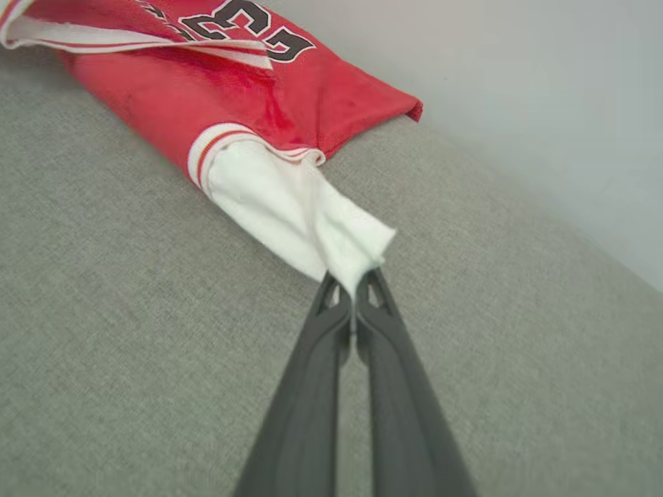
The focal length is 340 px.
depth at pixel (x=170, y=321): 16.5 centimeters
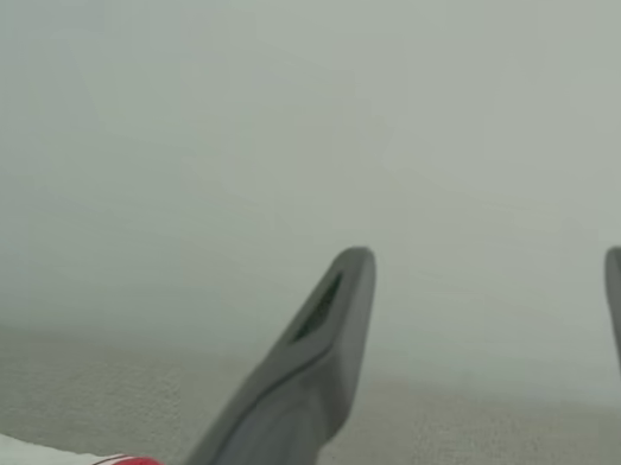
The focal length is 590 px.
depth at pixel (x=550, y=335): 57.7 centimeters
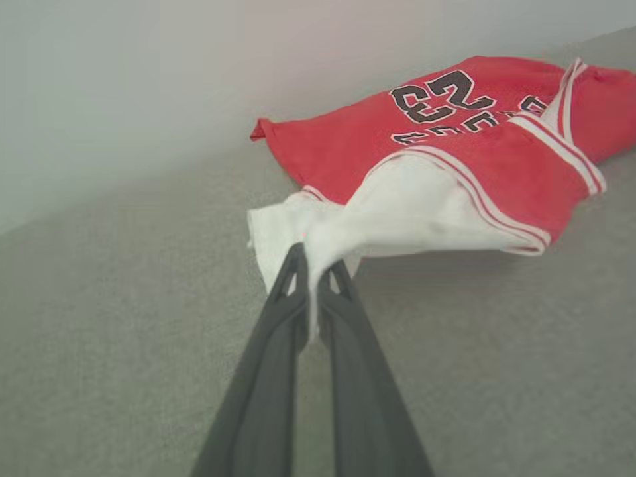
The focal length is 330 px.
depth at pixel (x=466, y=318): 18.9 centimeters
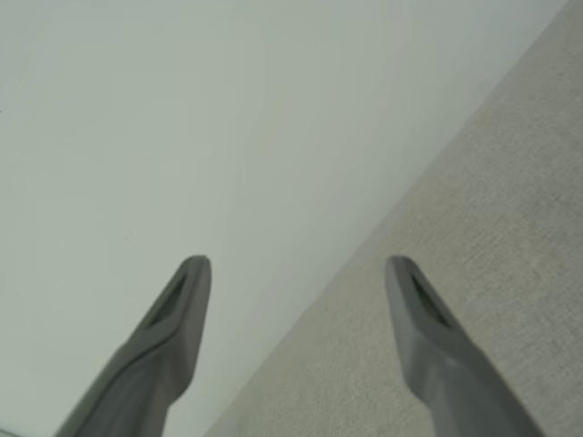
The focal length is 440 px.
depth at pixel (x=57, y=70): 60.1 centimeters
